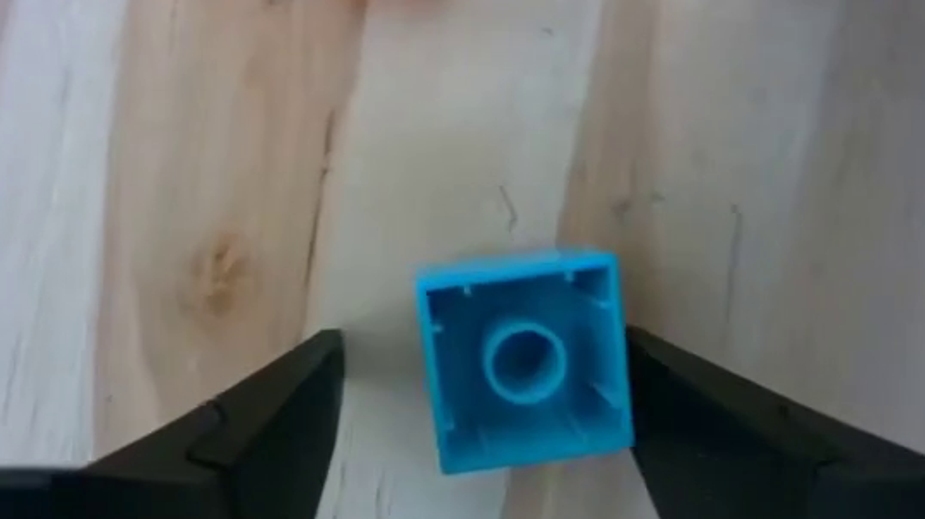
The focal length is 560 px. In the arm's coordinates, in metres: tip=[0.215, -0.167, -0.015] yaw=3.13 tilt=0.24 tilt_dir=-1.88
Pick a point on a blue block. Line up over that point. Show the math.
Blue block: at (520, 313)
Spot straight below the gripper: (482, 349)
Error right in the image ≈ 0.004 m
Error up in the image ≈ 0.011 m
Image right, in the arm's axes = (cos(yaw), sin(yaw)) = (cos(3.13), sin(3.13)) = (-1.000, 0.012)
Image up, in the arm's axes = (-sin(yaw), cos(yaw)) = (-0.012, -1.000)
Move = error right · image right + error up · image up = 0.004 · (-1.000, 0.012) + 0.011 · (-0.012, -1.000) = (-0.004, -0.011) m
New position = tip + move = (0.215, -0.167) + (-0.004, -0.011) = (0.211, -0.178) m
Distance to move = √((-0.004)² + (-0.011)²) = 0.012 m
Already lined up (within 0.02 m)? 0.012 < 0.02, so yes
